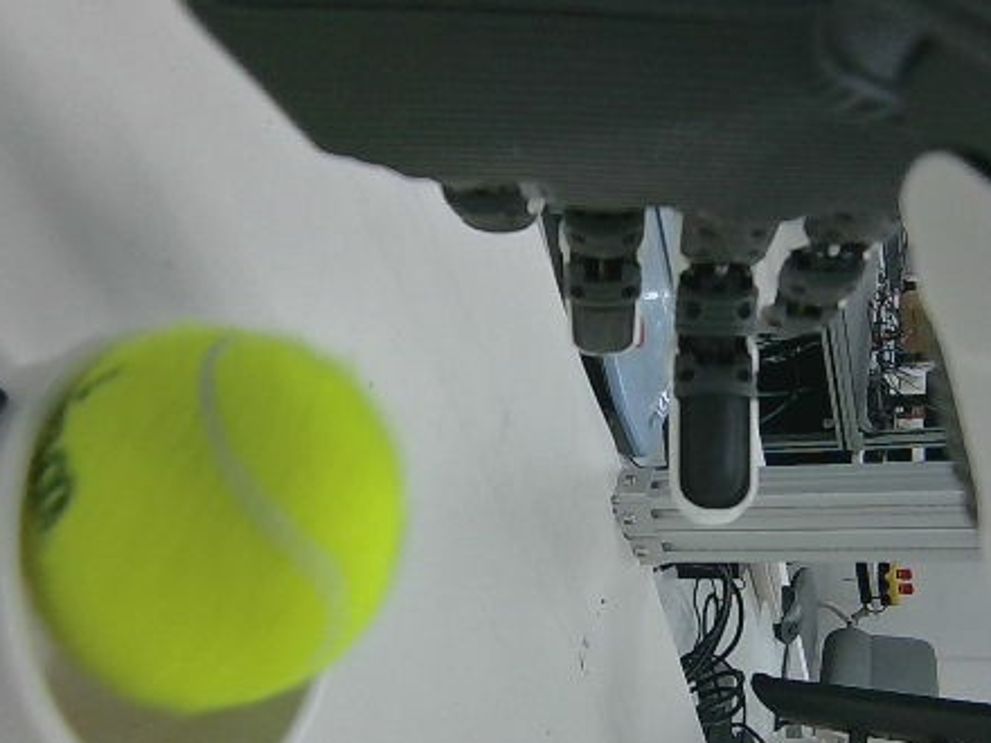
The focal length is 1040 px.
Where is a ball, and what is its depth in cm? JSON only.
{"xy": [201, 521], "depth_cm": 16.1}
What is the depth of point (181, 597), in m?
0.16
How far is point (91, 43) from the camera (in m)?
0.30
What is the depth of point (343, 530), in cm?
16.5
